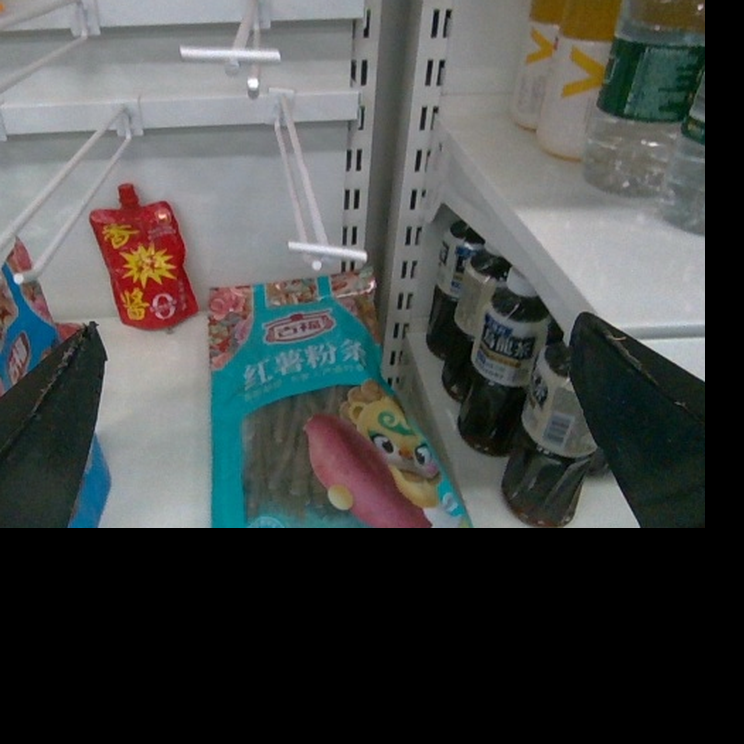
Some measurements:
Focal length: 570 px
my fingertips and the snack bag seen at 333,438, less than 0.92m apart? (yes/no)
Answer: Yes.
